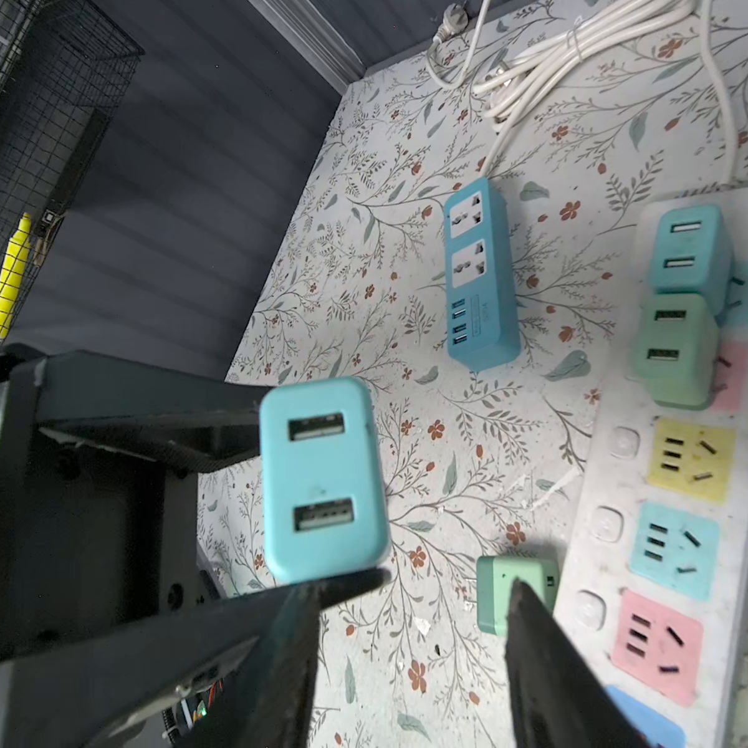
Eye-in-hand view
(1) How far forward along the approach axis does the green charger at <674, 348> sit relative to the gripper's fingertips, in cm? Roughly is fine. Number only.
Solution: 11
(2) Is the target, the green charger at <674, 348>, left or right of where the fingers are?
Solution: right
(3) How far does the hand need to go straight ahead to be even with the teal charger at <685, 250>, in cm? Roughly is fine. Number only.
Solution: 13
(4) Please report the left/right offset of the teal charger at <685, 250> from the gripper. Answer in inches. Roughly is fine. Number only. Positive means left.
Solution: -5
